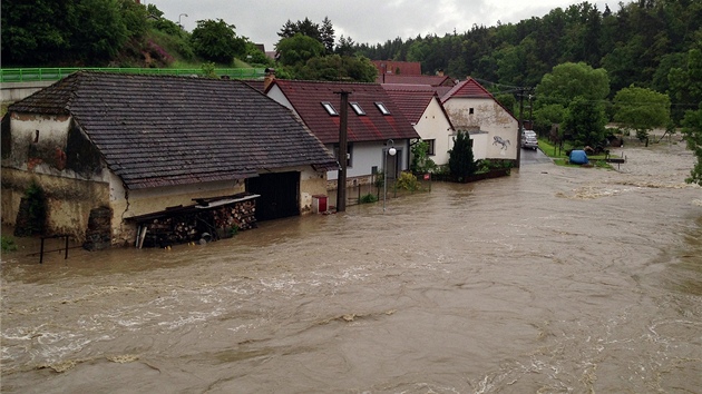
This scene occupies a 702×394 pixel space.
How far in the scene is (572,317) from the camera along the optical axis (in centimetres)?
1449

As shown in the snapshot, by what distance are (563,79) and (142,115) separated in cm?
6622

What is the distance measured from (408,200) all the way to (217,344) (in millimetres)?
17349

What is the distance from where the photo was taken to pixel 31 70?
105 ft

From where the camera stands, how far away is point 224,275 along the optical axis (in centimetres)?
1677

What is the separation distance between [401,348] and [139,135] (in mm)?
11700

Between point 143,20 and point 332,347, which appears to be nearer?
point 332,347

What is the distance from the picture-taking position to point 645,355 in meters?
12.5

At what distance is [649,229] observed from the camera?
23.8 meters

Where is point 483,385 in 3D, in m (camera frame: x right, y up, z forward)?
(2.24, -3.21, 11.11)

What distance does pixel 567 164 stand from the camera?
148 feet

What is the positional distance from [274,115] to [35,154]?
8.92m

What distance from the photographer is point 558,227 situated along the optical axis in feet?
77.5

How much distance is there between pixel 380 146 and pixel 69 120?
16.8 metres

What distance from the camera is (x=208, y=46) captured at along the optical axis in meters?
53.5

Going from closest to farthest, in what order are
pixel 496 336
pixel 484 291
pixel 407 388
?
pixel 407 388 < pixel 496 336 < pixel 484 291

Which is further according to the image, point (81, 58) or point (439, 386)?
point (81, 58)

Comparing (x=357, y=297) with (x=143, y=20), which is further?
(x=143, y=20)

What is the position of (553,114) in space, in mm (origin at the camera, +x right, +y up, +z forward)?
(20719, 8505, 67062)

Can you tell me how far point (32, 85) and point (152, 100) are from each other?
12.6 m

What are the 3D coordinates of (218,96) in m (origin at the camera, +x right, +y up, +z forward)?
(-4.95, 3.78, 24.53)

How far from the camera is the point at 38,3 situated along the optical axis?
37656mm

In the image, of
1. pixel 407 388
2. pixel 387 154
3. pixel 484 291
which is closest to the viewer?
pixel 407 388
